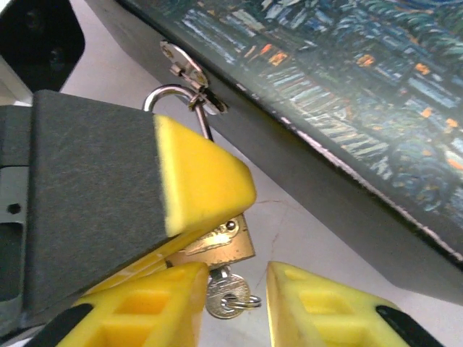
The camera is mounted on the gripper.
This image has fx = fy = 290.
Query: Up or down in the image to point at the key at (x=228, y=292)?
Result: Camera frame says down.
